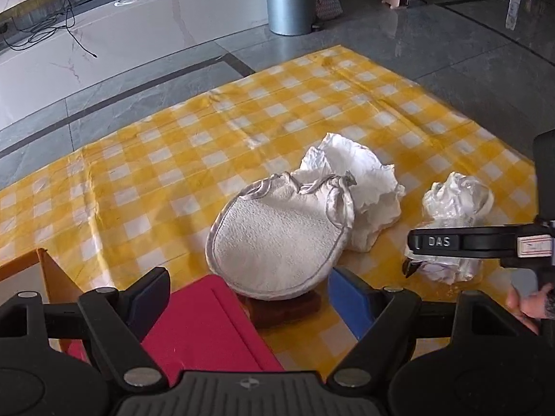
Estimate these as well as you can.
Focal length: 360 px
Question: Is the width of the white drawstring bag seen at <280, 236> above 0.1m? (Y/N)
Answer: Y

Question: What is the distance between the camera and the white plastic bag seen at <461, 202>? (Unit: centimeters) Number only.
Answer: 29

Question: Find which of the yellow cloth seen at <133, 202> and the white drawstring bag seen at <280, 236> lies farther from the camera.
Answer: yellow cloth

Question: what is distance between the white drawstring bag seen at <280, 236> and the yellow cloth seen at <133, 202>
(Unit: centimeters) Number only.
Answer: 21

